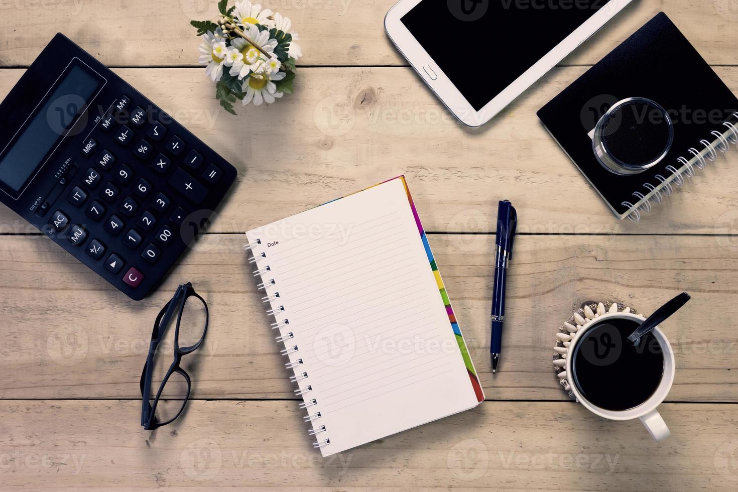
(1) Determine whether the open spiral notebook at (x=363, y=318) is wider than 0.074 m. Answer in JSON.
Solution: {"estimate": true}
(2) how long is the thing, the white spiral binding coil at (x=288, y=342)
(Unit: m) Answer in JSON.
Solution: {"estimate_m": 0.19}
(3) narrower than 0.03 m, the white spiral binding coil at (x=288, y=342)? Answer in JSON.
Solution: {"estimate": true}
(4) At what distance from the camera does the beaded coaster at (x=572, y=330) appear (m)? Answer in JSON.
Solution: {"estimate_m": 0.55}
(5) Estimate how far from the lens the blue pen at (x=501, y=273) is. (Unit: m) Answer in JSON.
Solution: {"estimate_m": 0.57}
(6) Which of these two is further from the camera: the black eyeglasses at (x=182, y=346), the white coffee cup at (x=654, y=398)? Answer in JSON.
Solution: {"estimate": "black eyeglasses"}
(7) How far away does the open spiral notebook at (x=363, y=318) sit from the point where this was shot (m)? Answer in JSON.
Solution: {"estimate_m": 0.57}
